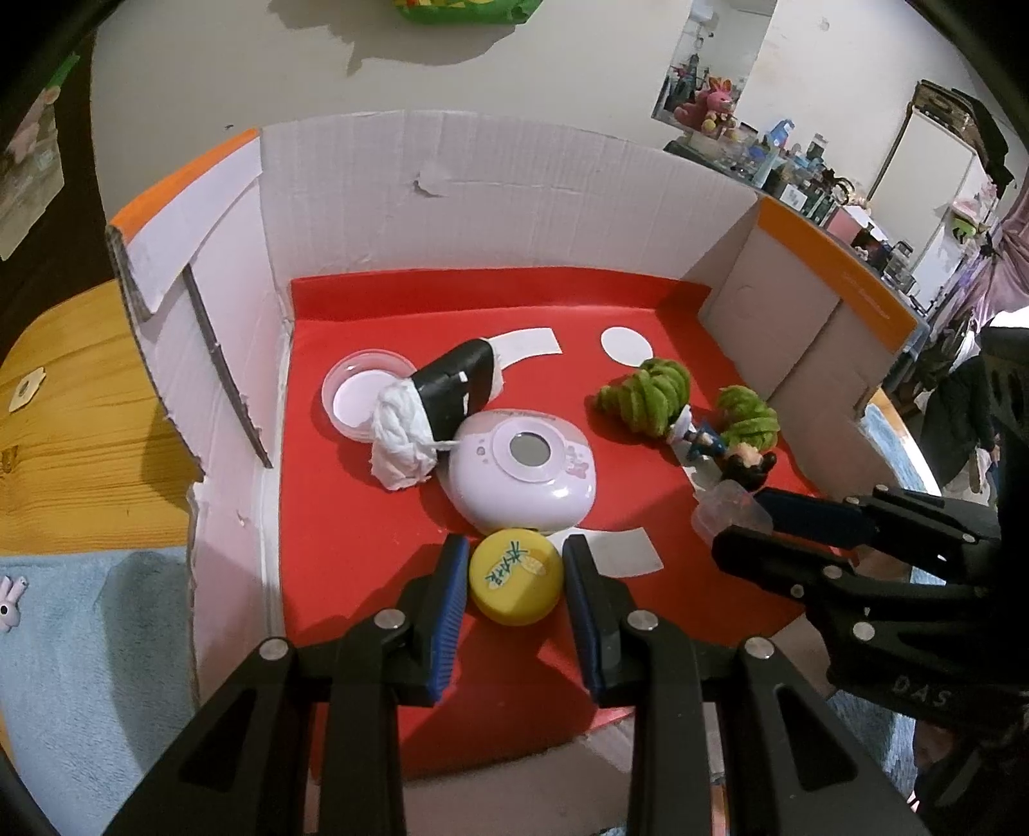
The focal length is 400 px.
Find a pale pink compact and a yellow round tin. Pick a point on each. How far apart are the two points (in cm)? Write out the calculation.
Pale pink compact: at (525, 473), depth ≈ 12.4 cm
Yellow round tin: at (515, 576), depth ≈ 11.3 cm
Offset in the image plane ≈ 3.0 cm
Depth offset = 12.4 - 11.3 = 1.1 cm
Distance = sqrt(offset in the image plane^2 + depth offset^2) = sqrt(3.0^2 + 1.1^2) = 3.2 cm
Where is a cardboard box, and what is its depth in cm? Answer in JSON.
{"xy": [451, 213], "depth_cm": 15.9}
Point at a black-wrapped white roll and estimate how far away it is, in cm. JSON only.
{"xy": [428, 412], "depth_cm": 12.8}
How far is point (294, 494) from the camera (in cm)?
12.9
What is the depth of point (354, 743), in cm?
4.5
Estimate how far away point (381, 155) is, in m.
0.126
